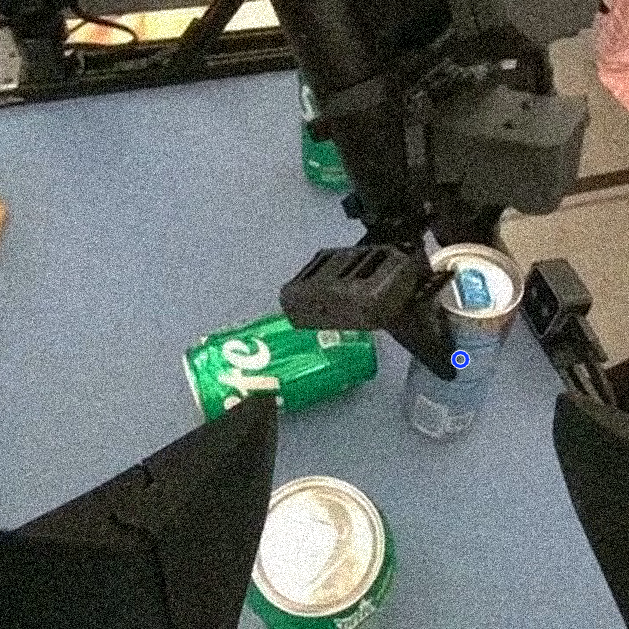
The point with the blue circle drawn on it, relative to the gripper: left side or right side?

right

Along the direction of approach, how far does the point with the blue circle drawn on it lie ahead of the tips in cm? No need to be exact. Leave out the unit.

19

